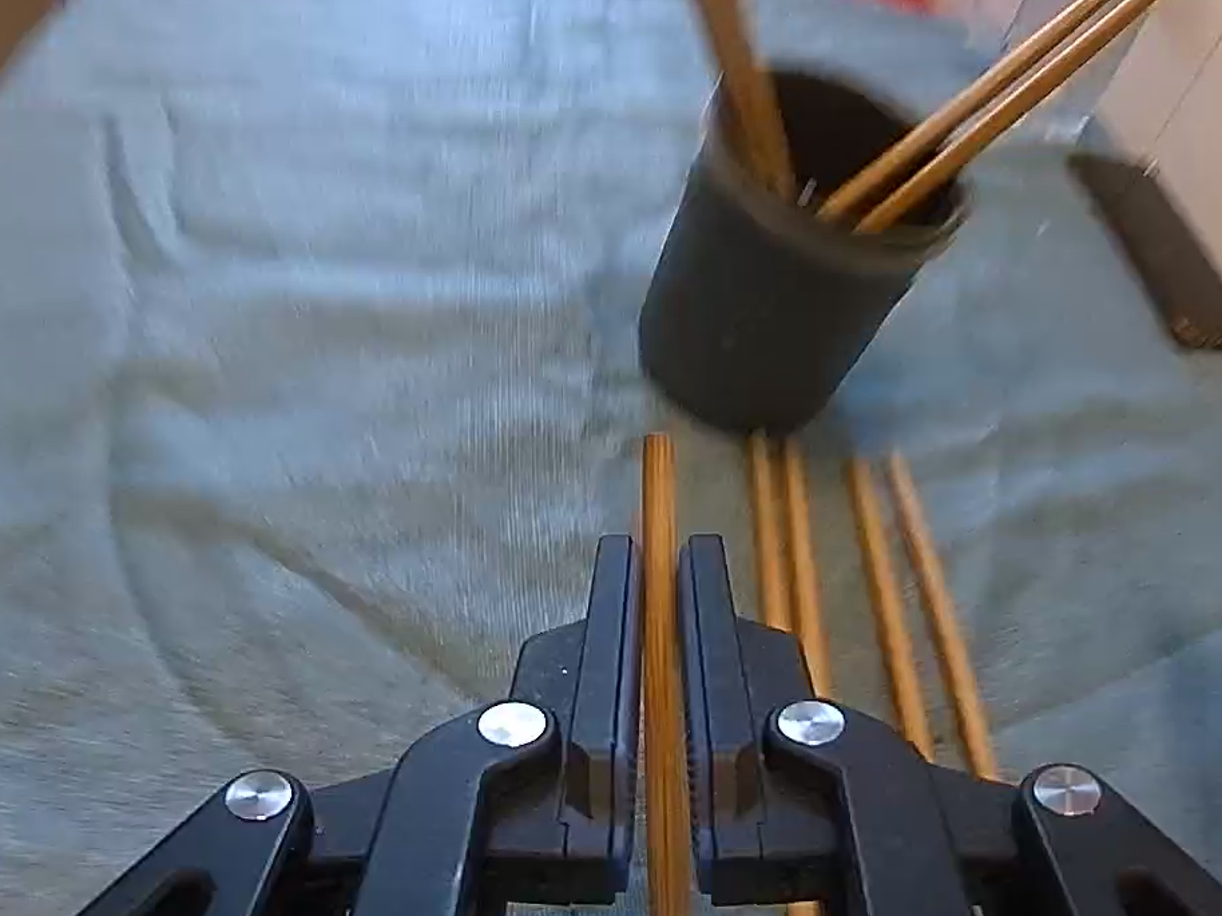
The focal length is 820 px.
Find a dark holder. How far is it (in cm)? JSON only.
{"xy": [761, 310], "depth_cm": 23.6}
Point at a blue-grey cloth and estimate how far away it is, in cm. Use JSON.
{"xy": [218, 431], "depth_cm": 23.1}
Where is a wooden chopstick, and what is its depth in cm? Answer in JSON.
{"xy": [887, 166], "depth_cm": 24.4}
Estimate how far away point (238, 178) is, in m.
0.30
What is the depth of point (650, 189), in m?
0.35
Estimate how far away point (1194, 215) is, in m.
0.59
